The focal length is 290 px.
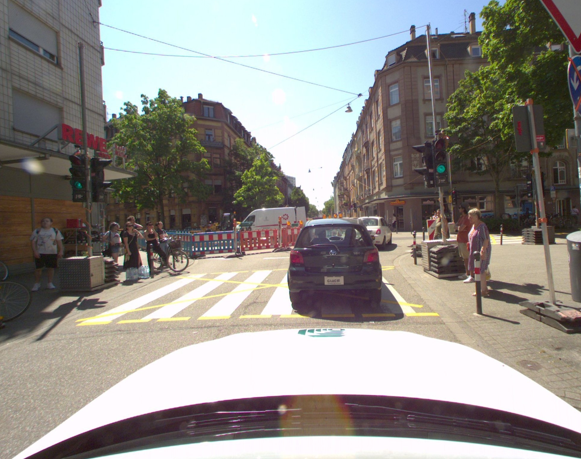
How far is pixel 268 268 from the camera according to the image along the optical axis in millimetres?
9248

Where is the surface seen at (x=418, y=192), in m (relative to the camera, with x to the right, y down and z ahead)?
(12.02, -3.41, 25.96)

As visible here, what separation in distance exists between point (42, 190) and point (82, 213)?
5.98ft

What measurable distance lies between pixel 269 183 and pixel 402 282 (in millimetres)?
30501

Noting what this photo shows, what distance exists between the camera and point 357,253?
460cm

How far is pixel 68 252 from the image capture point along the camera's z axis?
26.9 feet

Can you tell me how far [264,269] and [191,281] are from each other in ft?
6.95

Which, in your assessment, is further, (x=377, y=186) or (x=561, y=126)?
(x=377, y=186)

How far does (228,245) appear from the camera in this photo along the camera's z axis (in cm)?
1903

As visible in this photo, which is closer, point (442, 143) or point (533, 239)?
point (442, 143)

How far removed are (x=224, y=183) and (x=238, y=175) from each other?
15.3ft

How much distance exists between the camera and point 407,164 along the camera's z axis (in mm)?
25957

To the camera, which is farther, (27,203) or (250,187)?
(250,187)

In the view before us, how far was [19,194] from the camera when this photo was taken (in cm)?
1021

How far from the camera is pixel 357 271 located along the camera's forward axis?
468cm

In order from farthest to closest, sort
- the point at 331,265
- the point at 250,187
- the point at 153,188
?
the point at 153,188 → the point at 250,187 → the point at 331,265

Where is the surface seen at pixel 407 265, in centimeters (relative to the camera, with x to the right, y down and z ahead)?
(353, 105, 839)

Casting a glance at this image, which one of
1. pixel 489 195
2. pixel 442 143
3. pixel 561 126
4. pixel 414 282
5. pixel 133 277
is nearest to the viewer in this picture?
pixel 561 126

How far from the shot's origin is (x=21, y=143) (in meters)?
9.86

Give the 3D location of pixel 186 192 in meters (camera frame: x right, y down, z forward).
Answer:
(-12.42, -4.46, 36.35)

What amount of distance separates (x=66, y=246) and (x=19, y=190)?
12.9ft

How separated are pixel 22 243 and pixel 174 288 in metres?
6.73

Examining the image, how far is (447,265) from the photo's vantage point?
6.70 m
